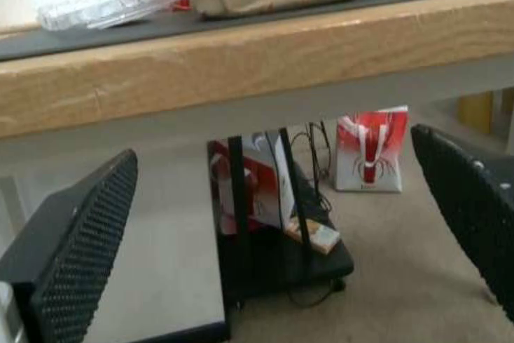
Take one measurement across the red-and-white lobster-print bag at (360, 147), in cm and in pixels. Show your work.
Physical span ~ 26.7 cm
Endpoints: (336, 147), (400, 149)
Span in the image = sqrt((400 - 336)**2 + (149 - 147)**2) = 64 px
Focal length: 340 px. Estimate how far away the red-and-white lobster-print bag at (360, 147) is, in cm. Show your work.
Depth = focal length * physical span / span in the image = 340 * 26.7 / 64 = 141.8 cm
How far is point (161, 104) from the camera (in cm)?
14.6
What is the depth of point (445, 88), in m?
0.17
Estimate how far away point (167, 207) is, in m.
0.88
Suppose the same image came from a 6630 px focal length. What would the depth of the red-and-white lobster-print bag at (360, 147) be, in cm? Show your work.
Depth = focal length * physical span / span in the image = 6630 * 26.7 / 64 = 2766.0 cm
